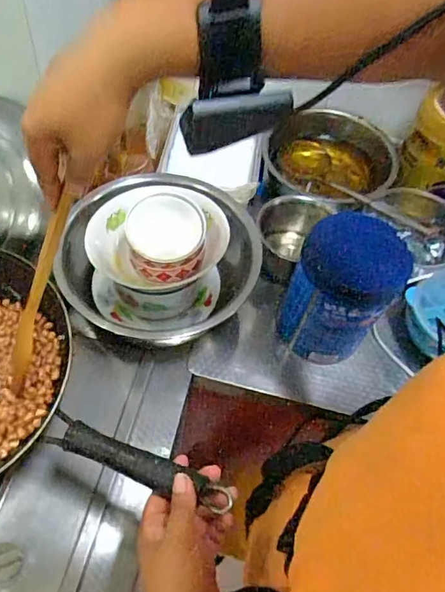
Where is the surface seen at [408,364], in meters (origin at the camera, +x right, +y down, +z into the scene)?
(0.263, 0.100, 0.763)

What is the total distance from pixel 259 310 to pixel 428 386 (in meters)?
0.520

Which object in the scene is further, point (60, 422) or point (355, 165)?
point (355, 165)

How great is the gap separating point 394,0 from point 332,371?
0.512 meters

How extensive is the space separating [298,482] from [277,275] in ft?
1.281

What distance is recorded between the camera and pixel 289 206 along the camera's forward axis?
2.691 feet

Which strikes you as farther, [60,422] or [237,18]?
[60,422]

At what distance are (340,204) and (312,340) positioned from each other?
0.250 m

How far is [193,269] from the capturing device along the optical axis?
668 mm

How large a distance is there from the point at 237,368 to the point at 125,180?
13.07 inches

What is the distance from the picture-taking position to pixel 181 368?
28.26 inches

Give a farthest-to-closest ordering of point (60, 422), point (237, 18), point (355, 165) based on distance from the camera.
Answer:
1. point (355, 165)
2. point (60, 422)
3. point (237, 18)

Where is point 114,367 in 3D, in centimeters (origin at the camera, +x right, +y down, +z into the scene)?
(-15.9, 10.5, 70.3)

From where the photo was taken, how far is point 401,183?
0.865m

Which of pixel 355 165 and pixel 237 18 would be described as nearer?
pixel 237 18

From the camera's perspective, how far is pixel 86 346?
0.698 meters

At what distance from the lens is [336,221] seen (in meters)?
0.652

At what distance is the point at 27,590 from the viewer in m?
0.549

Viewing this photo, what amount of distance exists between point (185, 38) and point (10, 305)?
0.443 m

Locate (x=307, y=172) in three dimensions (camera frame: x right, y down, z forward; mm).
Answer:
(144, -217, 905)

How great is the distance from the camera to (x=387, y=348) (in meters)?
0.767

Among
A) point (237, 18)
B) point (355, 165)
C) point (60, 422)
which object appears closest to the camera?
point (237, 18)

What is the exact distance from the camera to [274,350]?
2.541ft
